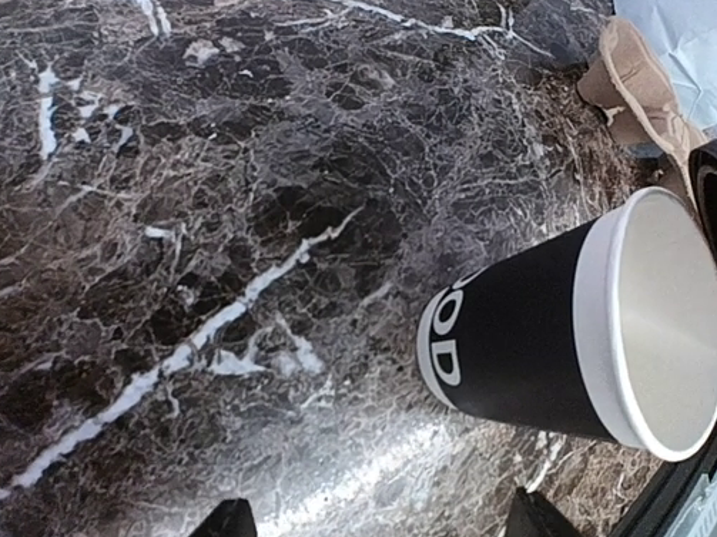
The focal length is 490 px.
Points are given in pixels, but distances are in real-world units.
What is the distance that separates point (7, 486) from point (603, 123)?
0.415 meters

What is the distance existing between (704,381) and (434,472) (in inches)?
4.73

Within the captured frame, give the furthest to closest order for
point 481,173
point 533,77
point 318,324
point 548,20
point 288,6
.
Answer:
point 548,20, point 533,77, point 481,173, point 288,6, point 318,324

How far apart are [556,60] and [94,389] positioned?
352 mm

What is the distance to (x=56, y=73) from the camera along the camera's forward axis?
0.157 metres

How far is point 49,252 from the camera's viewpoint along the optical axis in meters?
0.147

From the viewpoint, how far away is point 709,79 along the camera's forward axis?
334mm

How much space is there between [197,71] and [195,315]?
101 millimetres

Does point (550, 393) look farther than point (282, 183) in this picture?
No

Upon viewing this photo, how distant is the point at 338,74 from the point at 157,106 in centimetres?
8.8

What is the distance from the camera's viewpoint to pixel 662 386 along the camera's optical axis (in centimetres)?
14.3

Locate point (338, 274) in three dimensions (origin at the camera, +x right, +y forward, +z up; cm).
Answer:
(-0.8, 20.0, -0.2)

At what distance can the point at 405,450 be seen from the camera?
198 millimetres

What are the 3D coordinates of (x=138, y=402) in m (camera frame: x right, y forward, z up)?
(-0.076, 0.153, -0.046)

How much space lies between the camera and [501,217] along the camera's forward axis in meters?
0.253

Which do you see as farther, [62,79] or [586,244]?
[62,79]

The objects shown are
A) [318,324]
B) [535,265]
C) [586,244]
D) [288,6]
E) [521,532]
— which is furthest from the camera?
[288,6]

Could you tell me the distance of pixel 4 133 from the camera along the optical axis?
145 millimetres

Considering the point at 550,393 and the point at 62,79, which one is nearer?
the point at 550,393

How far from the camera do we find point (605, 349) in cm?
11.3

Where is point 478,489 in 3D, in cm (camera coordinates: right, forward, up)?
(5.6, 21.2, -10.5)

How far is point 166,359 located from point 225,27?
145 millimetres

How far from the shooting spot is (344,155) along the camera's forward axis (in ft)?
0.698
